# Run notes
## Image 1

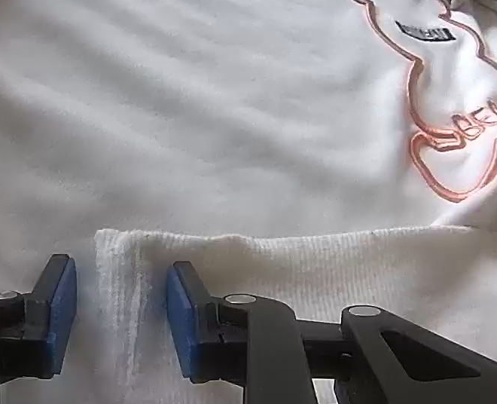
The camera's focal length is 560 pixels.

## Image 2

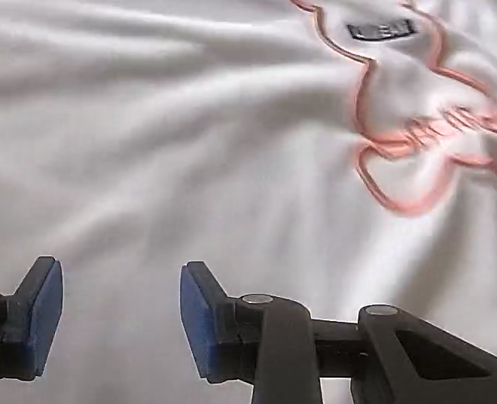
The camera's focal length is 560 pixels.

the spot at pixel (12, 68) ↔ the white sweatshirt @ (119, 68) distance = 5 centimetres
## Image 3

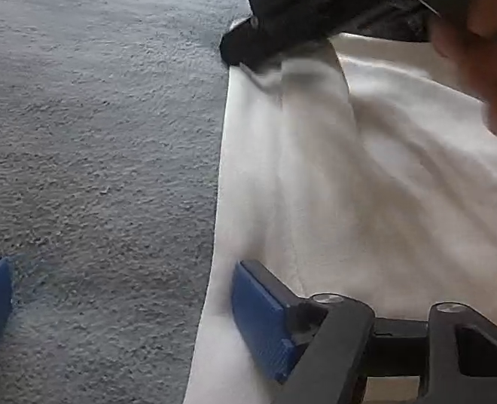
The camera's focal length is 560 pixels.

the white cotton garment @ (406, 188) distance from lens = 22 centimetres
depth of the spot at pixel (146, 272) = 17 centimetres
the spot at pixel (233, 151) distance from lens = 22 centimetres
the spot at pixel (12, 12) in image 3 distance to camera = 26 centimetres
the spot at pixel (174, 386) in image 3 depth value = 14 centimetres
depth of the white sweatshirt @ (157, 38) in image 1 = 22 centimetres
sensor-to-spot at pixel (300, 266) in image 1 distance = 18 centimetres
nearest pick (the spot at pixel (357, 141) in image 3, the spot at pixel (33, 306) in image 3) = The spot at pixel (33, 306) in image 3
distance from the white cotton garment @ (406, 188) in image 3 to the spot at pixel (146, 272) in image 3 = 11 centimetres
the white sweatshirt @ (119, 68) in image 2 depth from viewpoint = 23 centimetres
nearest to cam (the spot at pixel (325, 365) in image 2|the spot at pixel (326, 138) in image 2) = The spot at pixel (325, 365) in image 2
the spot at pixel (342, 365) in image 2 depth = 10 centimetres
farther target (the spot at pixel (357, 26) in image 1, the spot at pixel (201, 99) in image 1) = The spot at pixel (357, 26) in image 1
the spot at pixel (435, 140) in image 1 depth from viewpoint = 26 centimetres
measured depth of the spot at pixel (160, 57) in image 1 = 21 centimetres
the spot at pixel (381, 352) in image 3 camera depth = 10 centimetres
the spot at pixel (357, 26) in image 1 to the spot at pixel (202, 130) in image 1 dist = 13 centimetres
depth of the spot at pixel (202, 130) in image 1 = 20 centimetres
